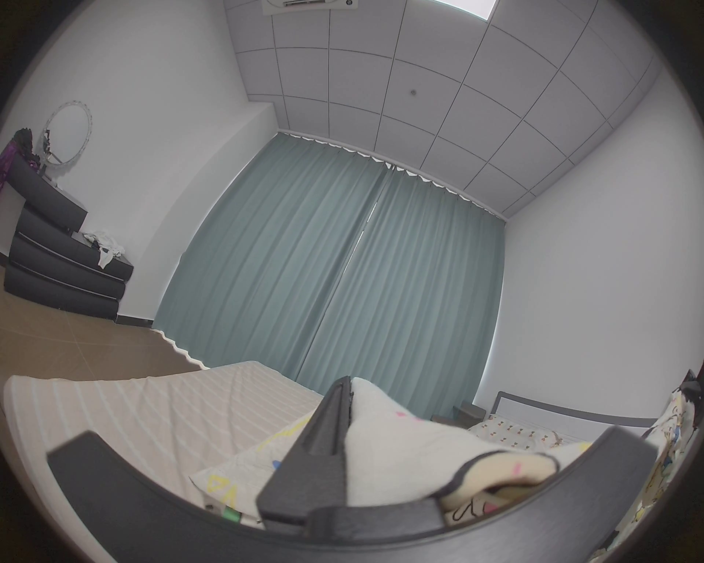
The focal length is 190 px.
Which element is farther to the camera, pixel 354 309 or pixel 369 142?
pixel 369 142

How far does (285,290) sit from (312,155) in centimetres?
170.4

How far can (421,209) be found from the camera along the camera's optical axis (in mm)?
1965

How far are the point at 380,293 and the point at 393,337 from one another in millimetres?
401

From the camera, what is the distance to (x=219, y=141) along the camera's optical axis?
148.9 cm

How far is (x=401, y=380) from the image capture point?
58.67 inches

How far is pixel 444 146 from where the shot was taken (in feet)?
5.272

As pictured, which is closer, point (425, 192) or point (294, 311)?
point (294, 311)

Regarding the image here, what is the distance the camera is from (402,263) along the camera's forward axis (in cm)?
177.0

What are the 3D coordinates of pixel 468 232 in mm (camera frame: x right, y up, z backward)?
(1346, 558, -1939)

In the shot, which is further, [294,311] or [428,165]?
[428,165]

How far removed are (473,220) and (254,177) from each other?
2671mm

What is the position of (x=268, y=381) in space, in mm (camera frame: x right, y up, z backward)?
(-518, -629, -1054)

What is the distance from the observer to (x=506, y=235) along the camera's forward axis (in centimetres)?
196.1

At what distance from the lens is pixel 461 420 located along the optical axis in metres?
1.369

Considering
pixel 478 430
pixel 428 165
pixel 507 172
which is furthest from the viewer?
pixel 428 165

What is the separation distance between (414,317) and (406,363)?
404 mm

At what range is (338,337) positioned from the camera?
1.550 metres

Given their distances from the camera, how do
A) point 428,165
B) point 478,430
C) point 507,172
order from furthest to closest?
point 428,165
point 507,172
point 478,430

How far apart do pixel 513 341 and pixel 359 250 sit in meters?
1.674

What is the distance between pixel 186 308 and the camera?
1.503m

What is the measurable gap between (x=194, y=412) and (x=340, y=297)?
4.290ft

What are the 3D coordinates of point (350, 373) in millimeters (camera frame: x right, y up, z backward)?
(-3, -758, -1461)
